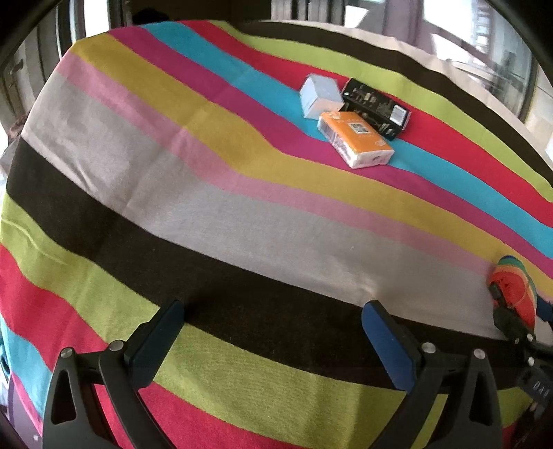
Input: what depth is the spot at x=405, y=80 at
Give it in cm. Digits only.
Output: 19.9
Input: How much is the distance from the spot at x=148, y=216 to the spot at x=109, y=185, in cm? Digits only.
Output: 3.5
Input: So how far away from us is the spot at x=148, y=216 in this picture, in cm? Digits only.
Output: 12.0
